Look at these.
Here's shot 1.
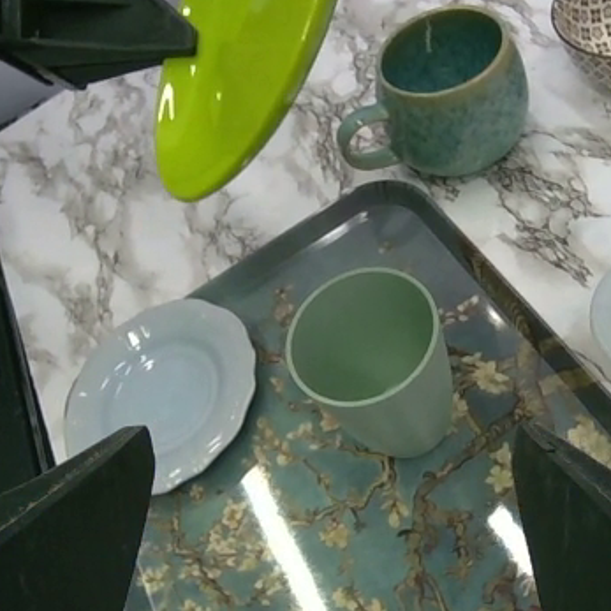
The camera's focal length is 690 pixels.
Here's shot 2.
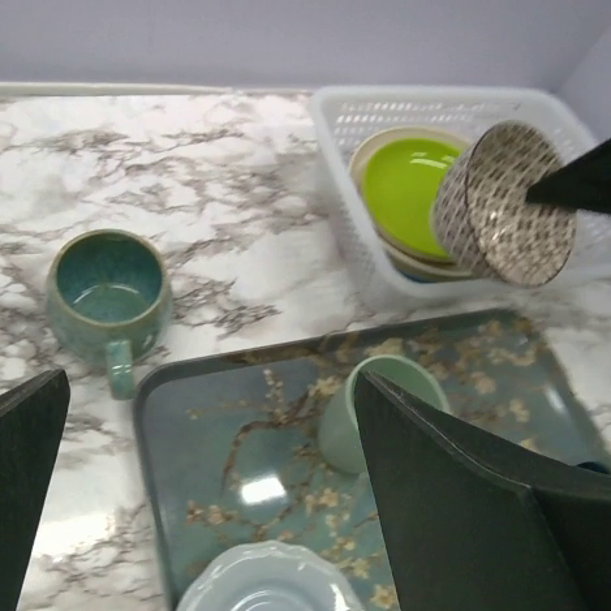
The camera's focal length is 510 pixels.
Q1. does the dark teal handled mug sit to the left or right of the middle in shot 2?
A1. left

